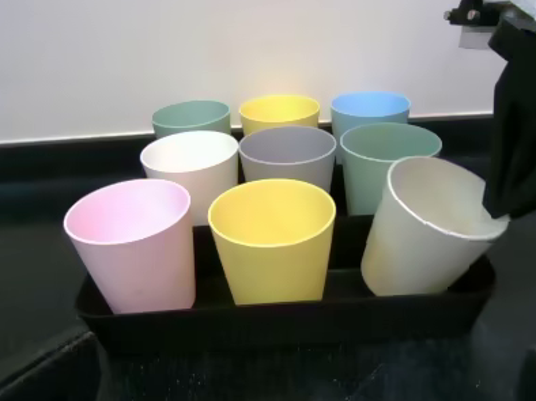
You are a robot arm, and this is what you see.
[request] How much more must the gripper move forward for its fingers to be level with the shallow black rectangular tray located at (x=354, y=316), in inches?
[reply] That'd be 5.8 inches.
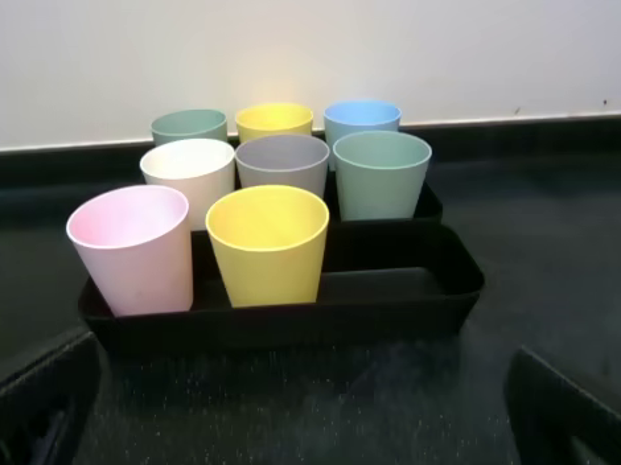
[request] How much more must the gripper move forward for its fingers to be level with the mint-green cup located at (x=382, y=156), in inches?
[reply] That'd be 11.4 inches.
